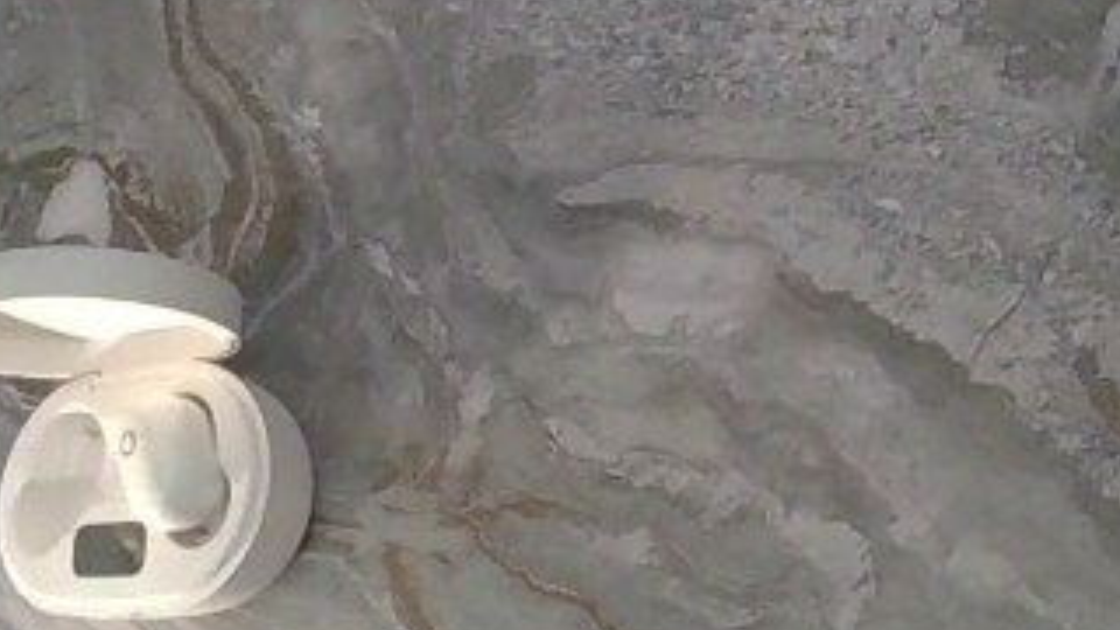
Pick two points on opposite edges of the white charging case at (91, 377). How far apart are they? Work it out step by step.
Physical span ≈ 6.0 cm
Edges: (27, 249), (207, 609)
Apparent span = √((207 − 27)² + (609 − 249)²) = 402 px
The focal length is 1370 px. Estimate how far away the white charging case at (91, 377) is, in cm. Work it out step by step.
Depth = focal length × physical span / apparent span = 1370 × 6.0 / 402 = 20.4 cm
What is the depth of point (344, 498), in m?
0.219
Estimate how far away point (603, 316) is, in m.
0.204
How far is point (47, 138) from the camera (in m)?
0.281
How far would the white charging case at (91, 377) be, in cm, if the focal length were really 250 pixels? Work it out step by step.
Depth = focal length × physical span / apparent span = 250 × 6.0 / 402 = 3.7 cm
